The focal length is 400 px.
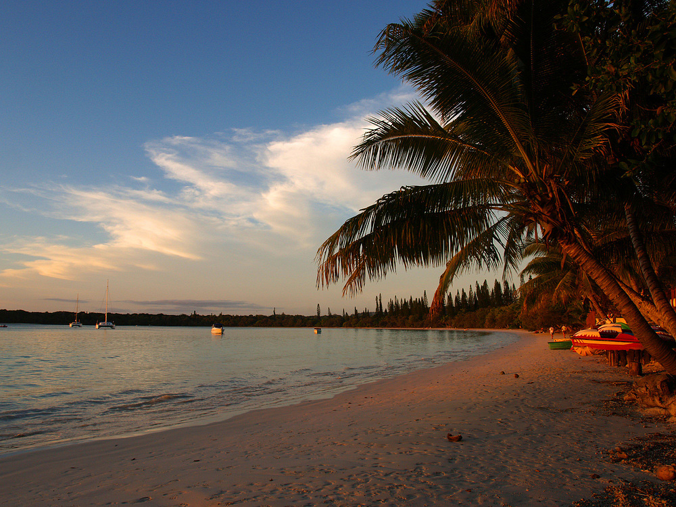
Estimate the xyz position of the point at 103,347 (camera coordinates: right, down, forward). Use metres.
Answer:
(-24.41, 9.76, 41.25)

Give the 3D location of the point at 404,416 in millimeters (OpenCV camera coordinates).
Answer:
(1279, 3135, 7602)

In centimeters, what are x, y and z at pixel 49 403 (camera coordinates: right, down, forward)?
(-864, 449, 1187)

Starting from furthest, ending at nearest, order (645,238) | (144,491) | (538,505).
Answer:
(645,238) > (144,491) > (538,505)

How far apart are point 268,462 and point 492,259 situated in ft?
18.4

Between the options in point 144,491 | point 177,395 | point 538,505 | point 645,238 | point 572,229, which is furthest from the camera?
point 177,395

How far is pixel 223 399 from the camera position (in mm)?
12352

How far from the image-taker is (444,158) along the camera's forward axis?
7762 mm

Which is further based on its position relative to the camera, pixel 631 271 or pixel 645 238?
pixel 631 271

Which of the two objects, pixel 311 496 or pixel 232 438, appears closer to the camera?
pixel 311 496

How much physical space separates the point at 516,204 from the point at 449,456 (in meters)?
4.49

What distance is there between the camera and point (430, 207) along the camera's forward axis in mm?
7488

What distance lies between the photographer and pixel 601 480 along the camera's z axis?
13.1ft

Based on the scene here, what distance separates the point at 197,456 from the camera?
5648 millimetres

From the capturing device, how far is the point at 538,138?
272 inches

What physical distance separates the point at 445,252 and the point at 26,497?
22.8ft

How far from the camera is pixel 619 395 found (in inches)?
335

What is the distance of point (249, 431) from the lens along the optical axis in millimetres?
7348

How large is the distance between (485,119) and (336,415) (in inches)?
255

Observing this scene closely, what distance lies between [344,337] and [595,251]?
6698 centimetres

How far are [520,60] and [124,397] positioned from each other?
560 inches

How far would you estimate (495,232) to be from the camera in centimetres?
789

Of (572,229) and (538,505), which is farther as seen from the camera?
(572,229)
